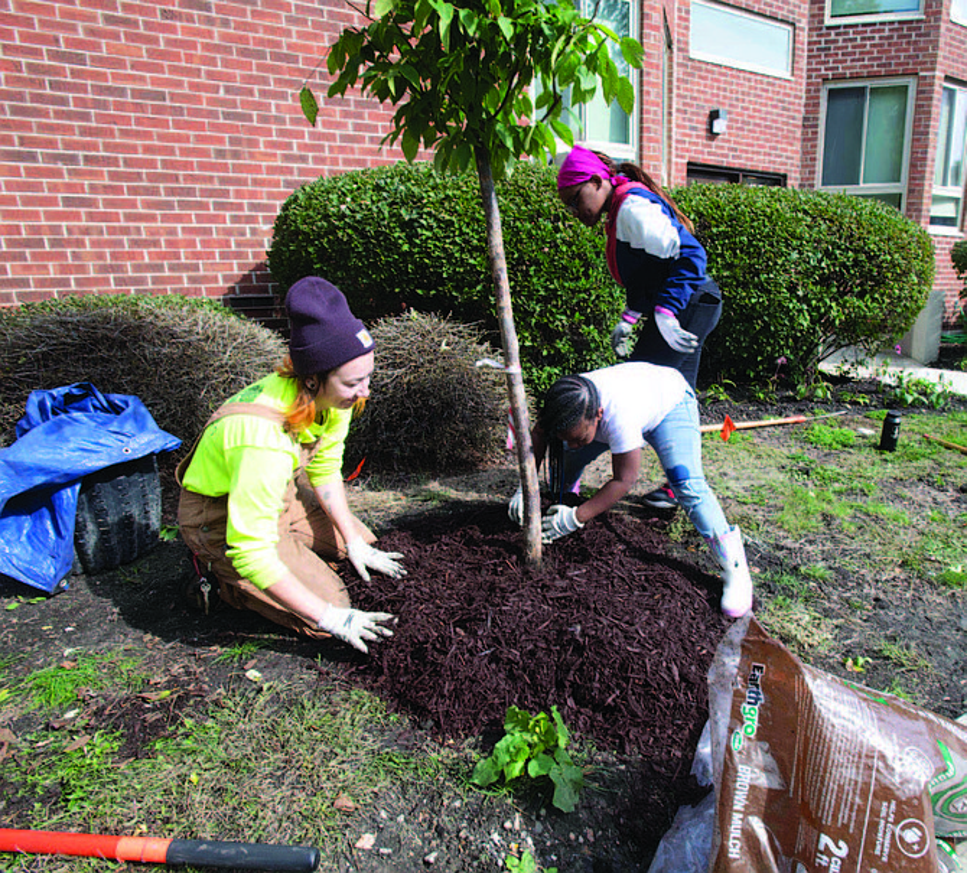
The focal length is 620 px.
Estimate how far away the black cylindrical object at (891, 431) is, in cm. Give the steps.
Opposite edges: (894, 410), (887, 452)
True size ≈ 31.1 cm
Size in the image = √((894 − 887)² + (452 − 410)²) = 43 px
Depth = focal length × true size ÷ size in the image = 620 × 31.1 ÷ 43 = 448.4 cm
